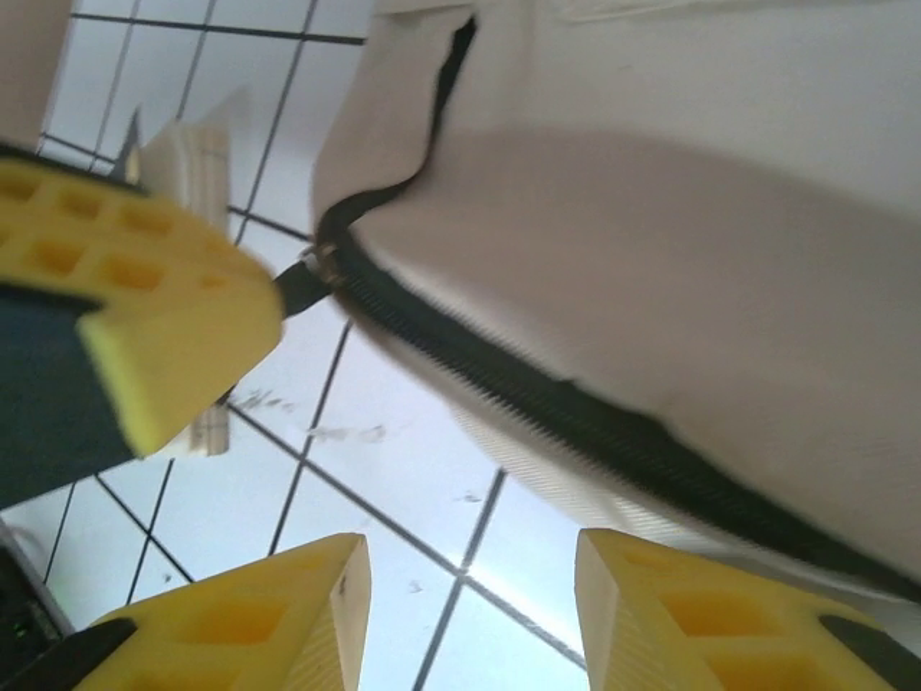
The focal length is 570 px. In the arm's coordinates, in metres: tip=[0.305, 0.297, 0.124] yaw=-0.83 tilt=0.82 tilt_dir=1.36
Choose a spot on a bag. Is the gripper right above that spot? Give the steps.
Bag: pixel (628, 226)
Going straight down, the gripper lands at: (625, 511)
Error right in the image ≈ 0.007 m
Error up in the image ≈ 0.083 m
Image right, in the arm's axes = (cos(yaw), sin(yaw)) = (cos(-0.83), sin(-0.83)) = (0.675, -0.738)
Image up, in the arm's axes = (-sin(yaw), cos(yaw)) = (0.738, 0.675)
Move = error right × image right + error up × image up = 0.007 × (0.675, -0.738) + 0.083 × (0.738, 0.675) = (0.066, 0.051) m
Target = tip + move = (0.305, 0.297) + (0.066, 0.051) = (0.371, 0.348) m
Distance to move = √(0.066² + 0.051²) = 0.083 m
Lined up (within 0.02 m)? 0.083 ≥ 0.02, so no
